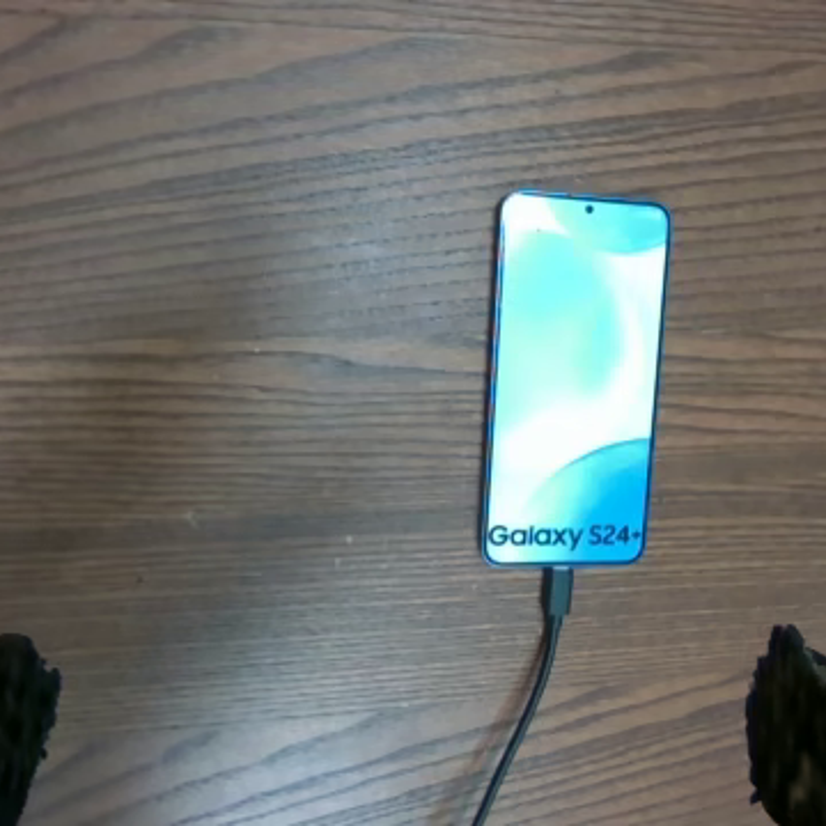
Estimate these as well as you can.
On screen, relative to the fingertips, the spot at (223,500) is higher.
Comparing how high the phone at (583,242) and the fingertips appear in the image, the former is higher.
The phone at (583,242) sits 25 cm from the gripper's fingertips.
